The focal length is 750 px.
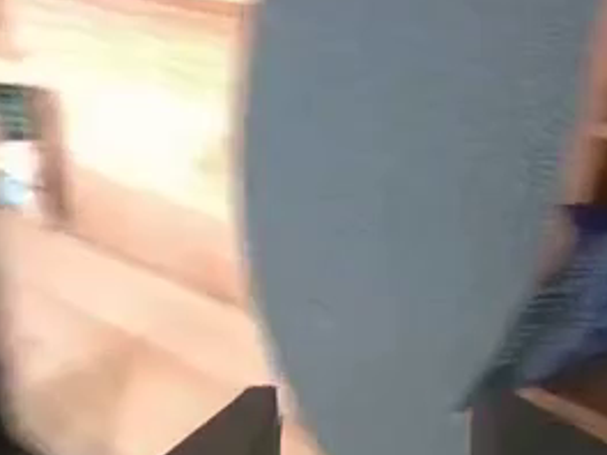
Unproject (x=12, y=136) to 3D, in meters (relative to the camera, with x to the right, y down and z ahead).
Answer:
(-0.160, -0.049, 0.418)

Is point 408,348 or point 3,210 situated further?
point 3,210

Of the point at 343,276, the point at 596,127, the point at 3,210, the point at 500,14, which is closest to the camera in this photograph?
the point at 596,127

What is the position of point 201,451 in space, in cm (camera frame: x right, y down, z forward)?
(-1.1, 2.4, 7.9)

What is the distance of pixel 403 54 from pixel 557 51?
0.053m

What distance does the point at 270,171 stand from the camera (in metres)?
0.312

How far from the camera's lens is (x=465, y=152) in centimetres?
25.4

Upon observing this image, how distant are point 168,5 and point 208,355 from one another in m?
0.168

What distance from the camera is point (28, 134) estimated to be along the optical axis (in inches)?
16.03

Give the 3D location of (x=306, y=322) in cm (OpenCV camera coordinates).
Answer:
(0.2, 4.2, 32.5)

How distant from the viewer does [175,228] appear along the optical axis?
363 millimetres

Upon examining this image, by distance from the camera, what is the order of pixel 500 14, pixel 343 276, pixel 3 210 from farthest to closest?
pixel 3 210, pixel 343 276, pixel 500 14

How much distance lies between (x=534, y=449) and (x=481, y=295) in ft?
0.617

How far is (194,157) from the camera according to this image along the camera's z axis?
13.38 inches

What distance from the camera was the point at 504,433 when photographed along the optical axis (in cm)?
8.9

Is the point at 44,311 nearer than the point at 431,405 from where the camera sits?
No

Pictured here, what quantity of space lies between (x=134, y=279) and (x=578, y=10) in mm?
262

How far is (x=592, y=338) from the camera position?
7.34 inches

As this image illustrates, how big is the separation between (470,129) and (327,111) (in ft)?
0.192

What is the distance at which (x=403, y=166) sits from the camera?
10.63 inches

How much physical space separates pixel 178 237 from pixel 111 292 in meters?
0.075

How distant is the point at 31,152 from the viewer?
409 millimetres
